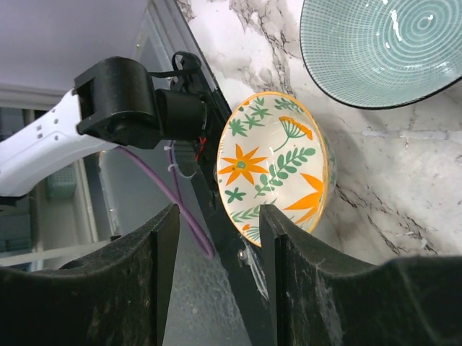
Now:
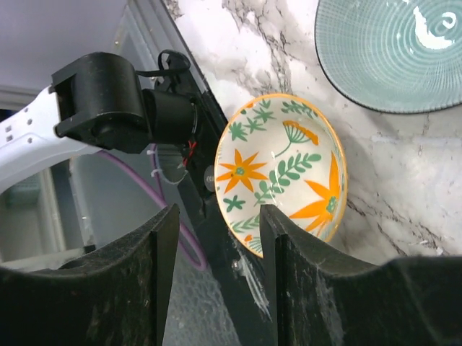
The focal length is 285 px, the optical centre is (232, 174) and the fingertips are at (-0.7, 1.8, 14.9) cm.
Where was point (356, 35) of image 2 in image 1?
[342, 34]
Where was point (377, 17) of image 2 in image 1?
[362, 16]
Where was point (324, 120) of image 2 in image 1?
[309, 116]
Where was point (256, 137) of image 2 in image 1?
[255, 132]
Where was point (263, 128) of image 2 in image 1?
[261, 124]
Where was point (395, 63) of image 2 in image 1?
[378, 60]
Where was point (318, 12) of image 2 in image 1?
[303, 14]
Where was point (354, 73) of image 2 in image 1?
[338, 71]
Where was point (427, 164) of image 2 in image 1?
[413, 157]
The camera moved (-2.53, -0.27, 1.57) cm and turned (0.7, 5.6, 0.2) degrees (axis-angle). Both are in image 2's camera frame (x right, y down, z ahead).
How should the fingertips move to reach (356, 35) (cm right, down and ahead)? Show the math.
In image 1: (342, 34)
Lens distortion: small
Without the rotation = (342, 34) rotated by (-0.7, -5.6, -0.2) degrees = (310, 42)
Parallax in x = 310 − 356 = -46 px
Pixels from centre = 310 − 232 = 78 px
Depth = (focal length × move right − pixels from centre × move ahead) / parallax = (285 × (-2.53) − 78 × 1.57) / (-46) = (-721.05 − 122.46) / (-46) = -843.51 / (-46) = 18.3 cm
Right of the camera ≈ 8.1 cm
Down from the camera ≈ -9.0 cm
From the fingertips = (right, down, depth) − fingertips = (8.1, -9.0, 18.3) − (-0.7, 1.8, 14.9) = (8.8, -10.8, 3.4) cm
Is that point where the fingertips would close? no
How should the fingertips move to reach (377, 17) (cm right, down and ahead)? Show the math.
In image 1: (362, 16)
Lens distortion: small
Without the rotation = (362, 16) rotated by (-0.7, -5.6, -0.2) degrees = (328, 26)
Parallax in x = 328 − 377 = -49 px
Pixels from centre = 328 − 232 = 96 px
Depth = (focal length × move right − pixels from centre × move ahead) / parallax = (285 × (-2.53) − 96 × 1.57) / (-49) = (-721.05 − 150.72) / (-49) = -871.77 / (-49) = 17.8 cm
Right of the camera ≈ 9.2 cm
Down from the camera ≈ -9.9 cm
From the fingertips = (right, down, depth) − fingertips = (9.2, -9.9, 17.8) − (-0.7, 1.8, 14.9) = (9.9, -11.7, 2.9) cm
Is that point where the fingertips would close? no
